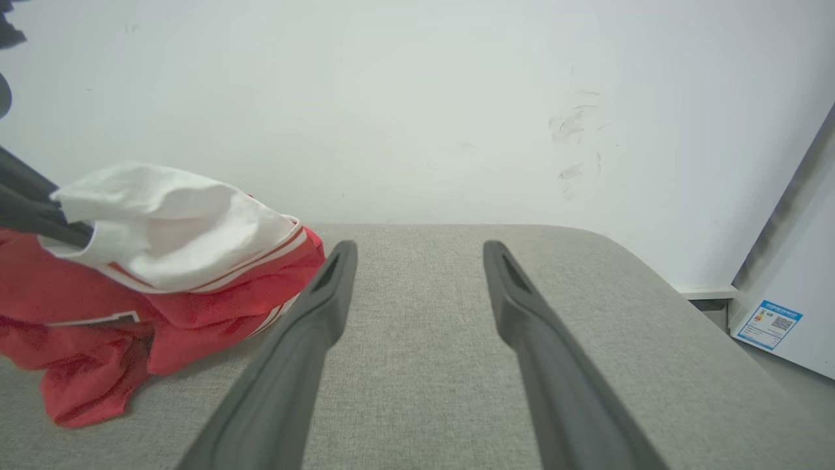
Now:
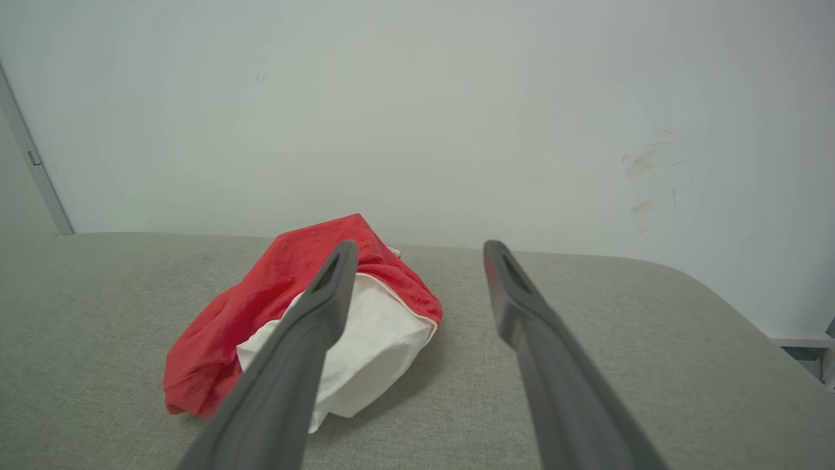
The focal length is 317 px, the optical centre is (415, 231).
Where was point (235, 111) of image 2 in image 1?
[99, 66]
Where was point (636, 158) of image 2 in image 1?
[562, 122]
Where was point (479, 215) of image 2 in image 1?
[405, 186]
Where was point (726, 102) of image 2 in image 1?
[649, 62]
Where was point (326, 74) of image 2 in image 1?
[210, 19]
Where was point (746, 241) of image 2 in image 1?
[663, 203]
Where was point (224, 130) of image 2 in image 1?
[88, 91]
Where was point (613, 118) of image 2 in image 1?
[539, 78]
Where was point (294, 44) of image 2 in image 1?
out of view
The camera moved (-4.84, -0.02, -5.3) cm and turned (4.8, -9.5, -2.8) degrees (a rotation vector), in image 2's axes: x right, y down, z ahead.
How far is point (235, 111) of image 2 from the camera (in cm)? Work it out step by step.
Match in image 1: (99, 66)
Lens distortion: too large to triangulate
Estimated depth ≈ 64.7 cm
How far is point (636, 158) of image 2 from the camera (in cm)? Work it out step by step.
Match in image 1: (562, 122)
Lens distortion: small
Without the rotation = (562, 122) rotated by (-4.8, 9.5, 2.8) degrees = (632, 151)
Parallax in y = 151 − 158 = -7 px, too small to triangulate
Estimated depth ≈ 58.3 cm
